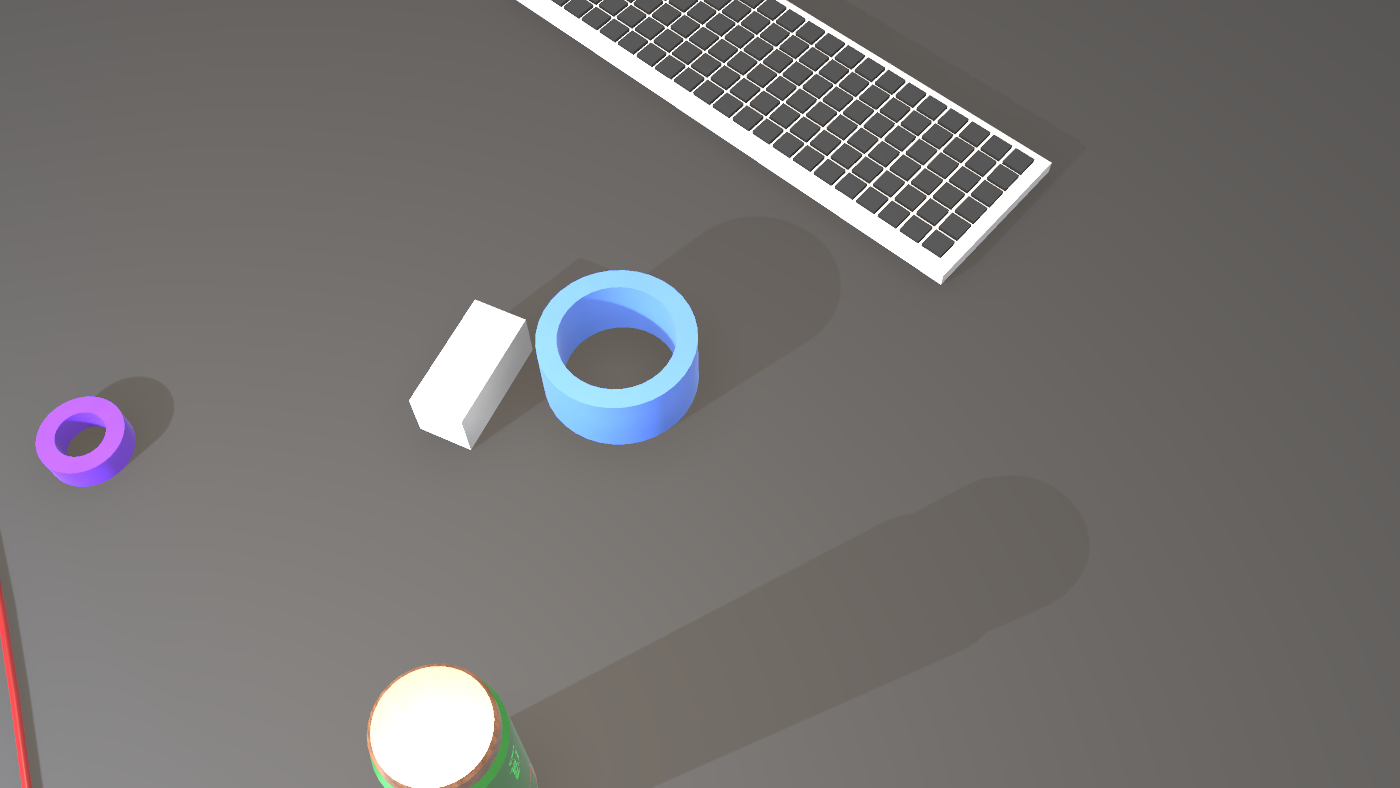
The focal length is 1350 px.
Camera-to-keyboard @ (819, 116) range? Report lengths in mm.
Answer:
980 mm
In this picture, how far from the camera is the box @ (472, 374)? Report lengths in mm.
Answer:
851 mm
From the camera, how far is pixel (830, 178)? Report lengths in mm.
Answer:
952 mm
